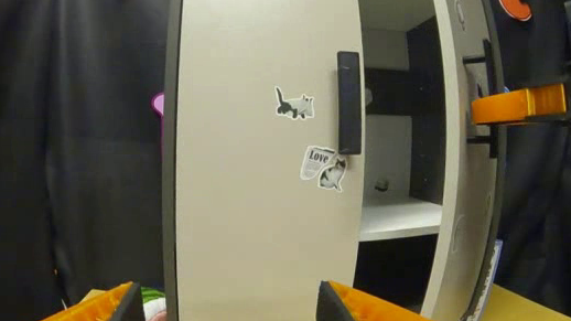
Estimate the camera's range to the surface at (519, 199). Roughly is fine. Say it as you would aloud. ninety-three centimetres
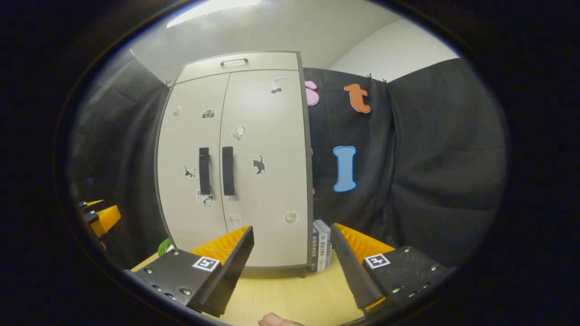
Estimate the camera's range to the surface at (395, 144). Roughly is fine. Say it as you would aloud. seventy-eight centimetres
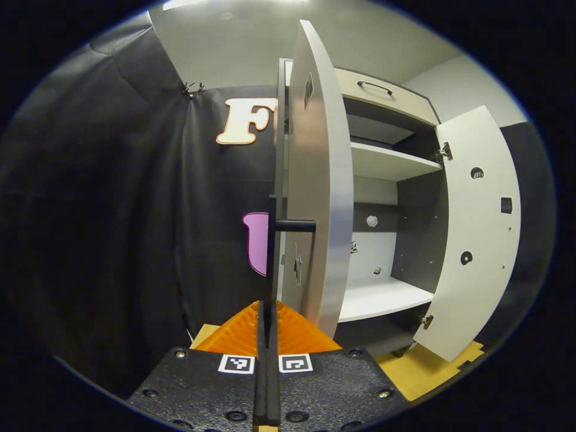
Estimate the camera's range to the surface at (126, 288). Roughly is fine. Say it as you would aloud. thirty-six centimetres
